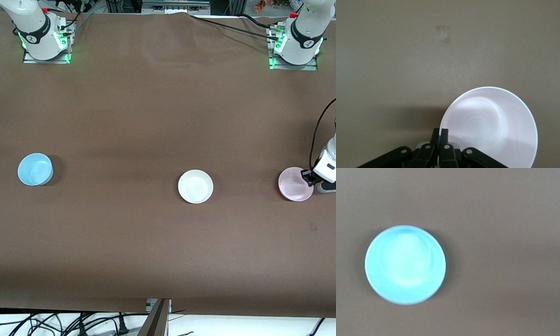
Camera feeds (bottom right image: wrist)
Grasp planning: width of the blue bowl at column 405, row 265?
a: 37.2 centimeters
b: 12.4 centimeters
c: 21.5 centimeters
b
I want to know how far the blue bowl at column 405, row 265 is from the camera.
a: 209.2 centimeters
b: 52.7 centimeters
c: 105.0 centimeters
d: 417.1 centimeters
b
